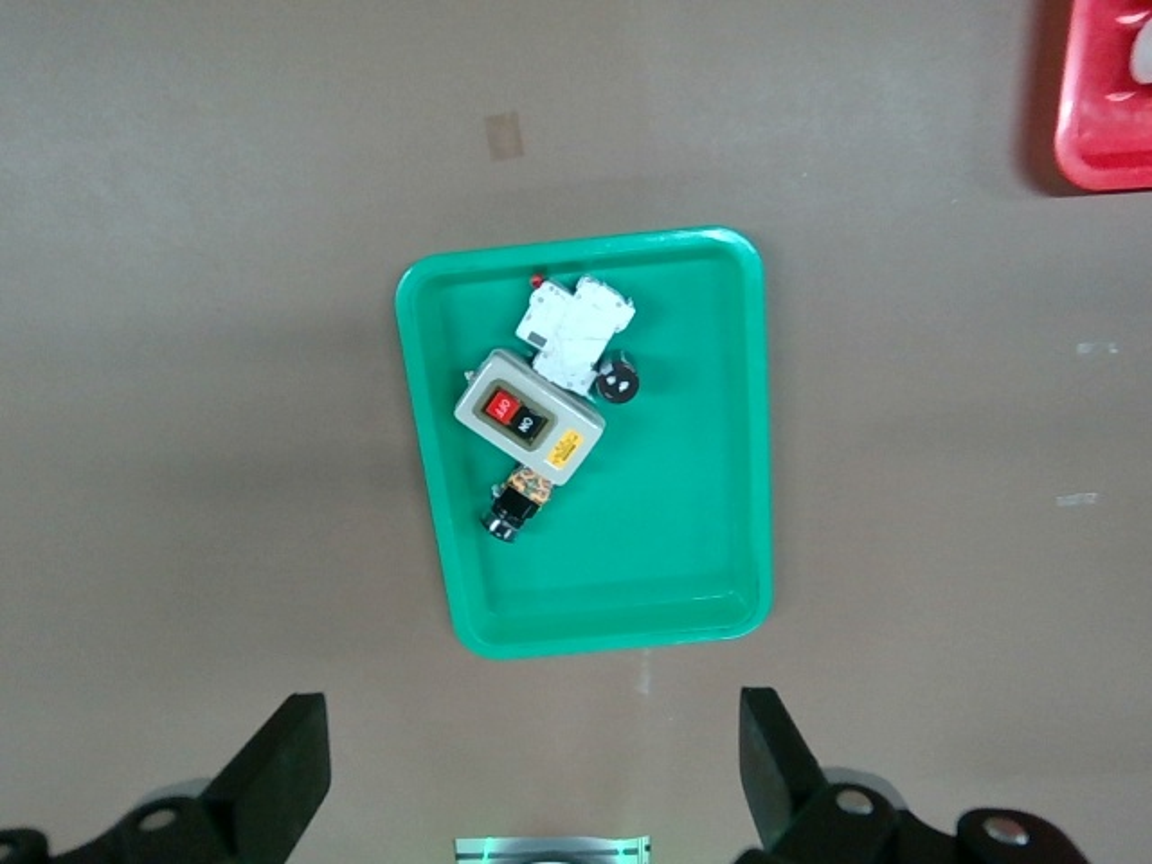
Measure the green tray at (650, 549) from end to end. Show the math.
Actual size ≈ 33.1 cm
Endpoints: (574, 240), (615, 646)
Apparent size = √((615 − 574)² + (646 − 240)²) = 408 px
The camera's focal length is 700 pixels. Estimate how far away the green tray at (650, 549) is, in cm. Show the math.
Distance = focal length × actual size / apparent size = 700 × 33.1 / 408 = 56.8 cm
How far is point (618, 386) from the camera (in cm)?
49.1
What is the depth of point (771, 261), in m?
0.516
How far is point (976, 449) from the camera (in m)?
0.561
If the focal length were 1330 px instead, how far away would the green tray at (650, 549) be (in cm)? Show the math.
Distance = focal length × actual size / apparent size = 1330 × 33.1 / 408 = 107.9 cm
